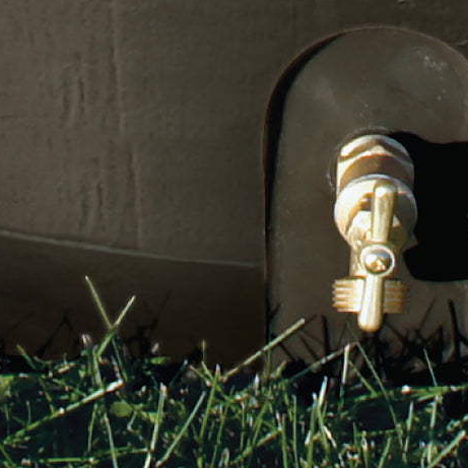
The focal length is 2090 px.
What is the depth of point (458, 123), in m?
0.861
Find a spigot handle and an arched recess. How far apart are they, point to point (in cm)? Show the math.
Spigot handle: pixel (377, 257), depth ≈ 81.8 cm
Arched recess: pixel (313, 145), depth ≈ 86.7 cm
Difference in the image plane ≈ 5.0 cm
Depth difference = 86.7 - 81.8 = 4.9 cm
Total distance = √(difference in the image plane² + depth difference²) = √(5.0² + 4.9²) = 7.0 cm
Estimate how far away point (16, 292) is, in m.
0.922
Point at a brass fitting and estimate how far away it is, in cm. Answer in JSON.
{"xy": [373, 225], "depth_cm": 82.4}
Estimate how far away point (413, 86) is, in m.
0.859
